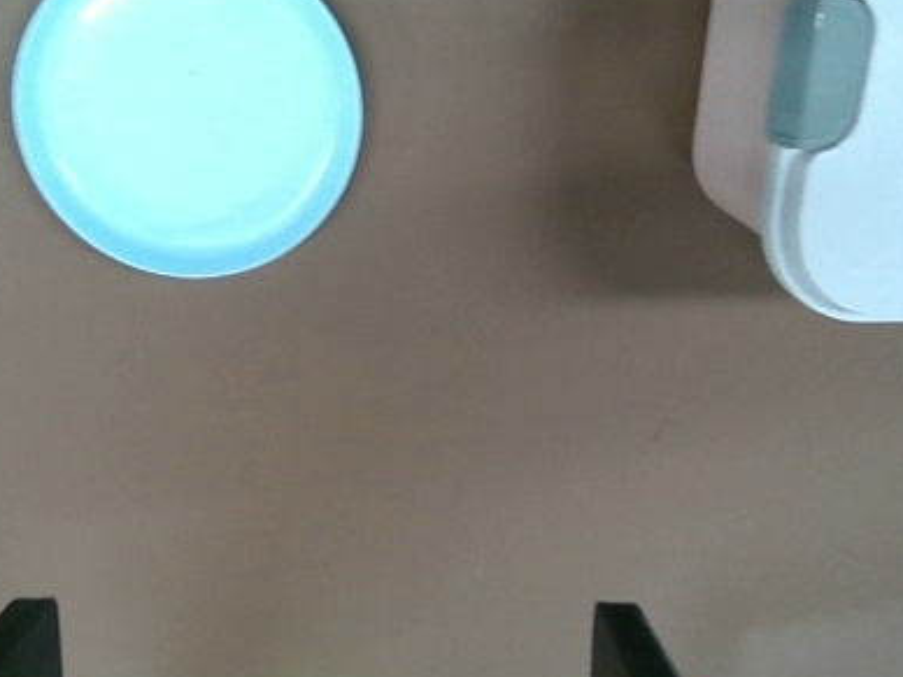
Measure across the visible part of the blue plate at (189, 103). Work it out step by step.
Real size ≈ 18.7 cm
Edges: (12, 105), (361, 105)
Apparent size = 361 - 12 = 349 px
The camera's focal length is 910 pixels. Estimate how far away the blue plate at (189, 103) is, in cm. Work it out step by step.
Depth = focal length · real size / apparent size = 910 · 18.7 / 349 = 48.8 cm
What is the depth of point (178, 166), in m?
0.511
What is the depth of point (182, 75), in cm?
49.4
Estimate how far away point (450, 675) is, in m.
0.675
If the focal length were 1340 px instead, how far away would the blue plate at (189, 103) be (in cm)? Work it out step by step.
Depth = focal length · real size / apparent size = 1340 · 18.7 / 349 = 71.8 cm
